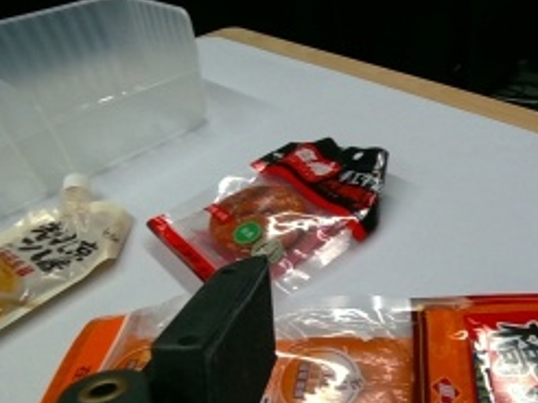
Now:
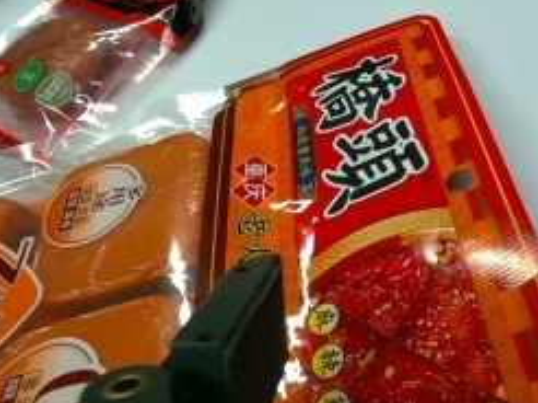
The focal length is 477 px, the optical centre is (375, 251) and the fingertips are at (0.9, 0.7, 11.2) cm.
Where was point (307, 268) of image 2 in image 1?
out of view
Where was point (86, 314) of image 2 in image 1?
out of view
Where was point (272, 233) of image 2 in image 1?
out of view
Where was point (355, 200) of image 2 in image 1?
out of view
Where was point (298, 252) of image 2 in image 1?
out of view
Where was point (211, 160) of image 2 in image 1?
[414, 373]
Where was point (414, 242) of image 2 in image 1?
out of view
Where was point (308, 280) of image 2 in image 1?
out of view
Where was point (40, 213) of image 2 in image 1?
[275, 375]
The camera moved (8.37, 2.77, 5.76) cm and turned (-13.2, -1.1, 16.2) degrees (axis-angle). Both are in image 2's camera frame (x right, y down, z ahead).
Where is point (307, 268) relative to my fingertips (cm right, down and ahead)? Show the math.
Match in image 1: out of view, so can't triangulate
Depth by eye ≈ 13.2 cm
Right of the camera = (x - centre x) * depth / focal length = (307 - 375) * 13.2 / 477 = -1.9 cm
Down from the camera = (y - centre y) * depth / focal length = (268 - 251) * 13.2 / 477 = 0.5 cm
Offset = (right, down, depth) - fingertips = (-1.9, 0.5, 13.2) - (0.9, 0.7, 11.2) = (-2.8, -0.2, 2.0) cm
Would closing now pinch that exact spot? no
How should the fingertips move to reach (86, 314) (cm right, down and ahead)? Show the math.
Match in image 1: out of view, so can't triangulate
Depth by eye ≈ 13.2 cm
Right of the camera = (x - centre x) * depth / focal length = (86 - 375) * 13.2 / 477 = -8.0 cm
Down from the camera = (y - centre y) * depth / focal length = (314 - 251) * 13.2 / 477 = 1.7 cm
Offset = (right, down, depth) - fingertips = (-8.0, 1.7, 13.2) - (0.9, 0.7, 11.2) = (-8.9, 1.0, 2.0) cm
Would closing now pinch that exact spot? no
